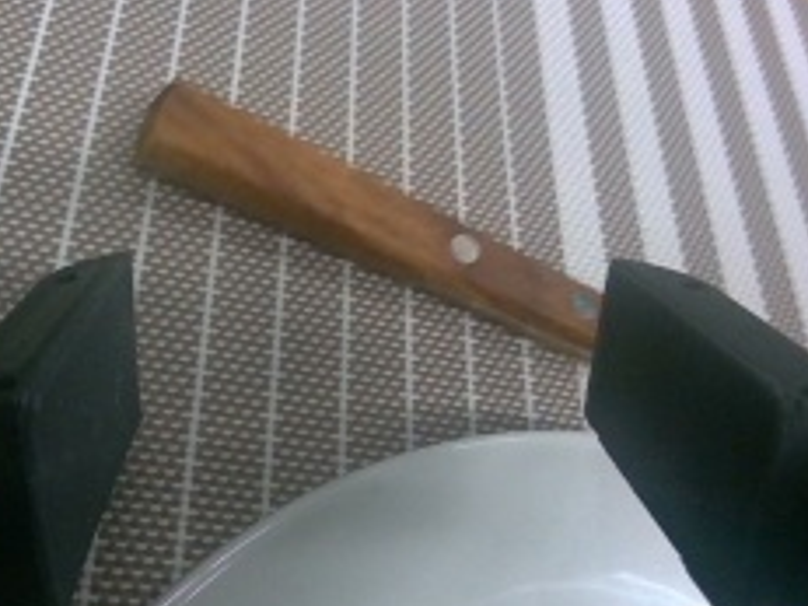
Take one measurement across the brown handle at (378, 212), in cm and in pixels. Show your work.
Actual size ≈ 1.5 cm
Edges: (356, 260), (390, 187)
Apparent size = √((390 - 356)² + (260 - 187)²) = 81 px
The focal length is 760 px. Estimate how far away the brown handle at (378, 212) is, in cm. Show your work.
Distance = focal length · actual size / apparent size = 760 · 1.5 / 81 = 14.1 cm
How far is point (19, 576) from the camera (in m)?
0.07
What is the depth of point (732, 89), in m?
0.21
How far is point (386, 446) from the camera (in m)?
0.13
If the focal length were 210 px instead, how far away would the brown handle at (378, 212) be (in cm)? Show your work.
Distance = focal length · actual size / apparent size = 210 · 1.5 / 81 = 3.9 cm
